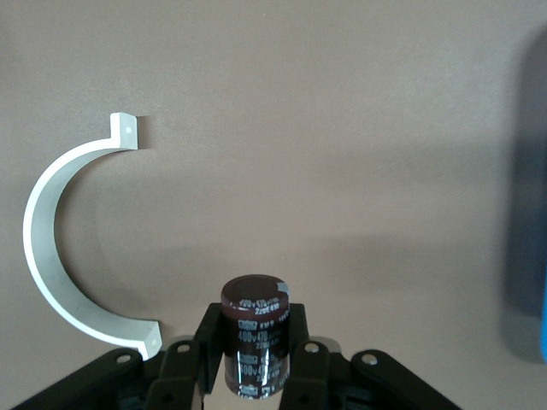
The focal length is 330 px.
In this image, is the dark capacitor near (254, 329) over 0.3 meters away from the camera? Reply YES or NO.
NO
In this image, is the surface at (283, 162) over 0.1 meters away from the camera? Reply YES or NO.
YES
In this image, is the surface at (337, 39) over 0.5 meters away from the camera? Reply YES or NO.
NO
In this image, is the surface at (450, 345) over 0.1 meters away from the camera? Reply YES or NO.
YES
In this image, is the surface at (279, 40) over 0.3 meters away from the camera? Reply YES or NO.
NO
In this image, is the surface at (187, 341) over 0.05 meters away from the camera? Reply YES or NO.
YES
